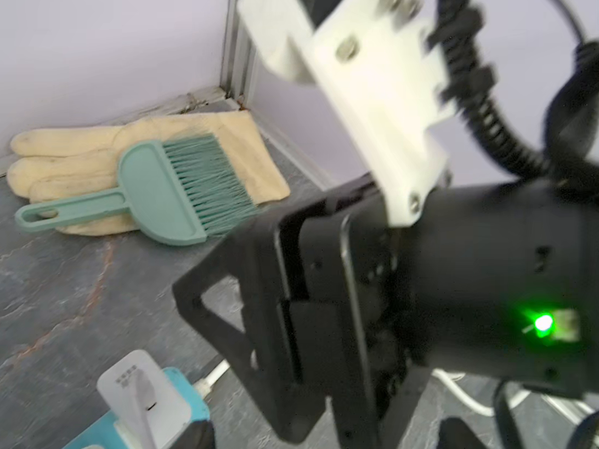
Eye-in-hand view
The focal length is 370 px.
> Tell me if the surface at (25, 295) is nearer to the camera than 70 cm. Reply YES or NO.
YES.
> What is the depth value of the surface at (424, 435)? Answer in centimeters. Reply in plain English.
From the viewpoint of this photo, the surface at (424, 435) is 31.1 cm away.
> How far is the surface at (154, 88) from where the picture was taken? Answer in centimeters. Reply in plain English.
From the viewpoint of this photo, the surface at (154, 88) is 47.2 cm away.
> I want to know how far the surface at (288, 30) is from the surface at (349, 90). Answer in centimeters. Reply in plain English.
Straight-line distance, the surface at (288, 30) to the surface at (349, 90): 2.7 cm.
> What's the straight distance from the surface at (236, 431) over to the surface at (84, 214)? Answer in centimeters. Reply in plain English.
The distance of the surface at (236, 431) from the surface at (84, 214) is about 21.2 cm.
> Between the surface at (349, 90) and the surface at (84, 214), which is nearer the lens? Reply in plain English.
Weighing the surface at (84, 214) against the surface at (349, 90) for camera distance, the nearer is the surface at (349, 90).
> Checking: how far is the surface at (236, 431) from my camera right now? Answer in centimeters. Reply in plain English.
The depth of the surface at (236, 431) is 27.7 cm.
